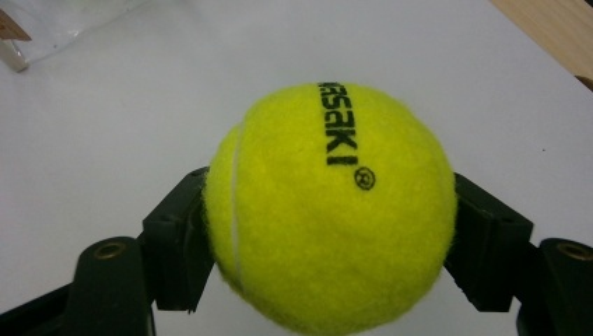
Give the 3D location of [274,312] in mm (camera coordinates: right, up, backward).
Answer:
(-5, -32, -67)

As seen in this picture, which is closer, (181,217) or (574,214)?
(181,217)

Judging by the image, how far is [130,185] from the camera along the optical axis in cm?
21.7

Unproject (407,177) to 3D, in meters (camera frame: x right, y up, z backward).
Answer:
(0.023, -0.002, -0.064)

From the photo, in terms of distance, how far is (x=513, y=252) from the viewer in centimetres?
6.9

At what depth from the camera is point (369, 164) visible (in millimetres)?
62

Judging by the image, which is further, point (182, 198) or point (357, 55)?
point (357, 55)

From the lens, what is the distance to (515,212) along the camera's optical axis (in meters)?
0.072

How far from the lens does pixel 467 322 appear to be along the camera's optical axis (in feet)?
0.644

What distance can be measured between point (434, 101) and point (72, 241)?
0.282m

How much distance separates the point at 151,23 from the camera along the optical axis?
252 millimetres

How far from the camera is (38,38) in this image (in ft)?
0.817

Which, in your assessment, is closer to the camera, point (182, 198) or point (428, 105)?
point (182, 198)

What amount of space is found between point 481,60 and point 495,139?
67 millimetres

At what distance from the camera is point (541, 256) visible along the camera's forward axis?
63 millimetres

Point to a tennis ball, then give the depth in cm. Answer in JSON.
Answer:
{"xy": [333, 210], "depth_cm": 6.0}

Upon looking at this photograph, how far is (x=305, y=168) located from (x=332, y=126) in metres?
0.012

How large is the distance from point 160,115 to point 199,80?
41mm
